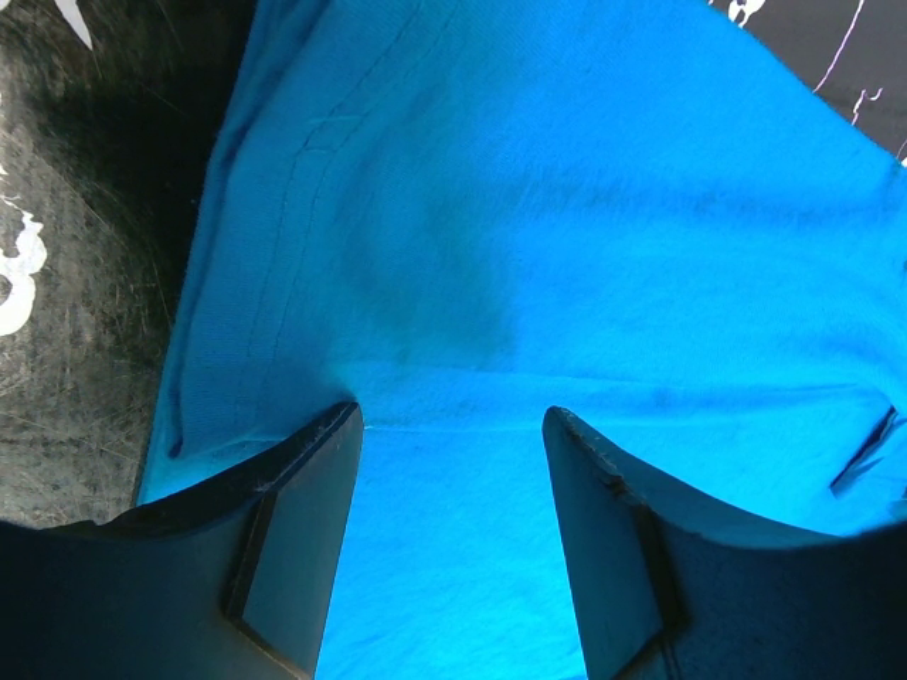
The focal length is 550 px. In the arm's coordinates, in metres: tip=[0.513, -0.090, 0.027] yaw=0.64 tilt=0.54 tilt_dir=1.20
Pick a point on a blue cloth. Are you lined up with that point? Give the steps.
Blue cloth: at (486, 213)
Spot straight below the gripper: (428, 389)
Offset right in the image ≈ 0.017 m
Offset up in the image ≈ 0.050 m
Image right, in the arm's axes = (cos(yaw), sin(yaw)) = (cos(0.64), sin(0.64)) = (0.802, 0.597)
Image up, in the arm's axes = (-sin(yaw), cos(yaw)) = (-0.597, 0.802)
Move = offset right × image right + offset up × image up = 0.017 × (0.802, 0.597) + 0.050 × (-0.597, 0.802) = (-0.016, 0.050) m
New position = tip + move = (0.513, -0.090) + (-0.016, 0.050) = (0.497, -0.040) m
Distance to move = √((-0.016)² + 0.050²) = 0.052 m
Lined up (within 0.02 m)? 0.052 ≥ 0.02, so no
